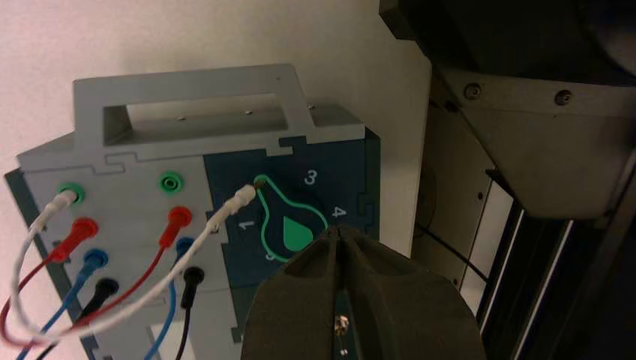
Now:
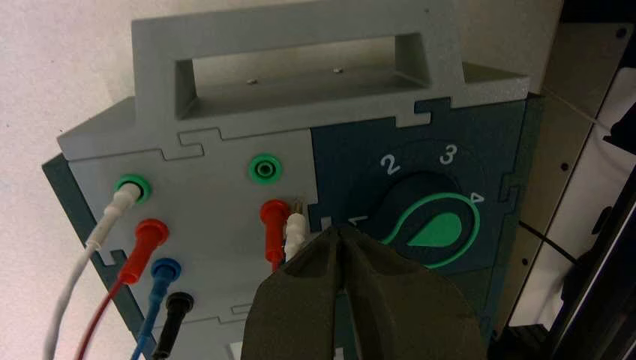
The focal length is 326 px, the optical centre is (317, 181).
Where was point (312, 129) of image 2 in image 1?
[204, 156]
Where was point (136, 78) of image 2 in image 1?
[76, 117]
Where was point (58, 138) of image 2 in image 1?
[17, 156]
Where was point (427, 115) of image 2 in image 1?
[290, 148]
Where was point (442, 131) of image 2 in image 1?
[303, 160]
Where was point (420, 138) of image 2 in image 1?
[287, 164]
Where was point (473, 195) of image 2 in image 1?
[336, 209]
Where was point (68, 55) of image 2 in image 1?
[40, 93]
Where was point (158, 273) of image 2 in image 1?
[89, 260]
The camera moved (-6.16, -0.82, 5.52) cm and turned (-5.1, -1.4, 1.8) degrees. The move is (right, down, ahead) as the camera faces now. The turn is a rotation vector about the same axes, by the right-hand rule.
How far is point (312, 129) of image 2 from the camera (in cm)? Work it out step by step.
In image 1: (204, 156)
Lens distortion: small
With the camera's turn undone = (204, 156) rotated by (5.1, 1.4, -1.8) degrees = (211, 130)
Shift in x = 211 - 312 = -101 px
Pixels from centre = 211 - 317 = -106 px
Depth = (focal length * move right - pixels from centre * move ahead) / shift = (326 * (-6.16) - (-106) * 5.52) / (-101) = (-2008.16 - (-585.12)) / (-101) = -1423.04 / (-101) = 14.1 cm
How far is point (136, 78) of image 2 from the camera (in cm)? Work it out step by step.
In image 1: (76, 117)
Lens distortion: small
With the camera's turn undone = (76, 117) rotated by (5.1, 1.4, -1.8) degrees = (81, 95)
Shift in x = 81 - 136 = -55 px
Pixels from centre = 81 - 317 = -236 px
Depth = (focal length * move right - pixels from centre * move ahead) / shift = (326 * (-6.16) - (-236) * 5.52) / (-55) = (-2008.16 - (-1302.72)) / (-55) = -705.44 / (-55) = 12.8 cm
